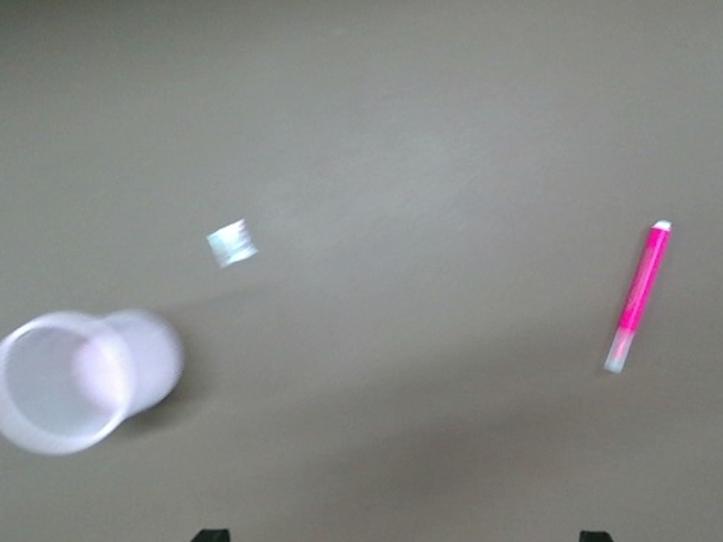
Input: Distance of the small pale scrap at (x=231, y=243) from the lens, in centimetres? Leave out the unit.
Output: 48.0
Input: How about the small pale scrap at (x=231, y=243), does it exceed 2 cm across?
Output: Yes
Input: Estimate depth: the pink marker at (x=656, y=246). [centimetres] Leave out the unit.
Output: 49.5
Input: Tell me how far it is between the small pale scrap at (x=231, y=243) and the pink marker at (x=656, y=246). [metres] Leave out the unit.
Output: 0.353
